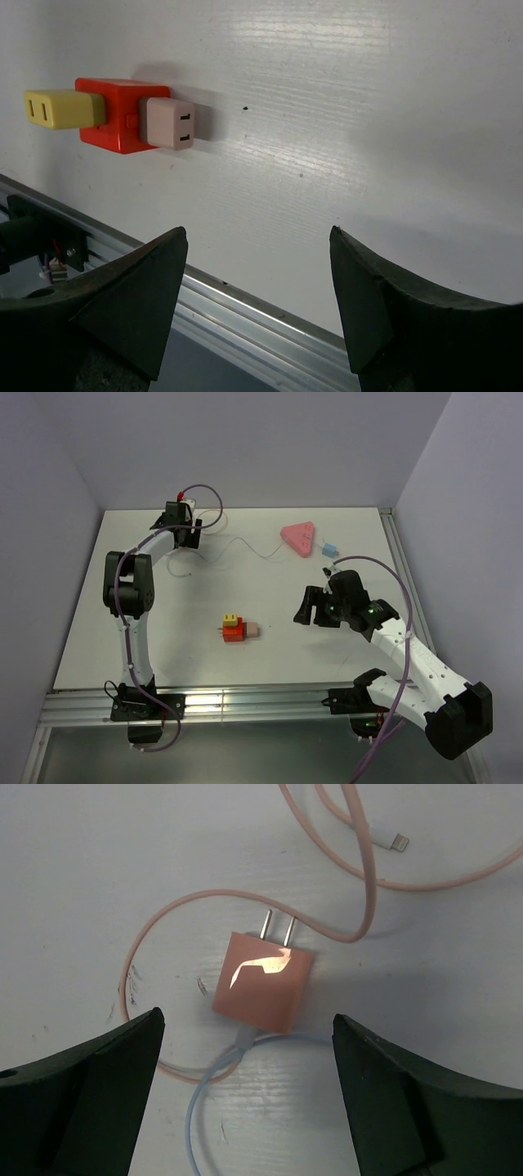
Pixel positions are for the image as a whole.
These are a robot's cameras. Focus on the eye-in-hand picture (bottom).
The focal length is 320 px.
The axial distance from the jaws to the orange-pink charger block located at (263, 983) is 0.5 inches.
